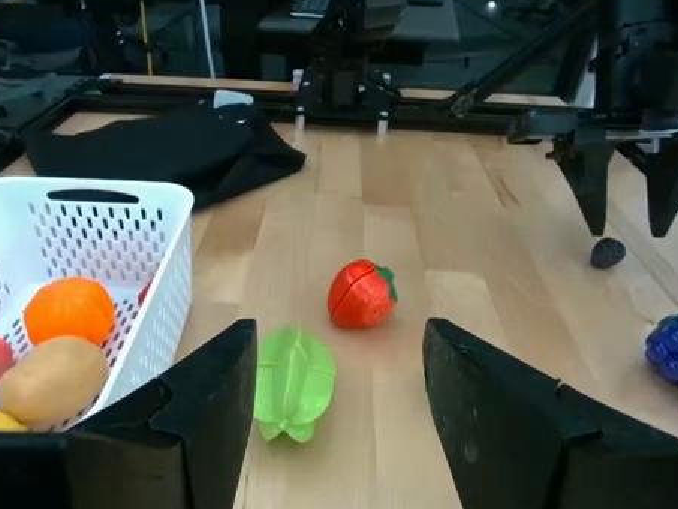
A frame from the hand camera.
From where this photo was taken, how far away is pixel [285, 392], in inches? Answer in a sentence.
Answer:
In this image, the depth of pixel [285, 392] is roughly 10 inches.
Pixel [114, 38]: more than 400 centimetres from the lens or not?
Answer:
no
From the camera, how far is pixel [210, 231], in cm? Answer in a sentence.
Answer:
From the lens, pixel [210, 231] is about 42 centimetres away.
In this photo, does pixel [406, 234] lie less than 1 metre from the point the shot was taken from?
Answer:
yes
